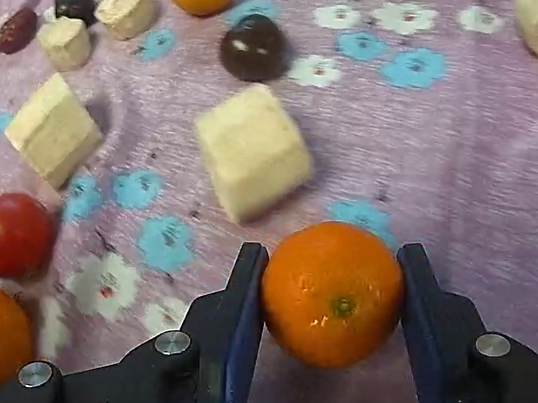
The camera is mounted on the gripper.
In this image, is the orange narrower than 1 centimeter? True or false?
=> False.
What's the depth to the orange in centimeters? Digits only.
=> 9.6
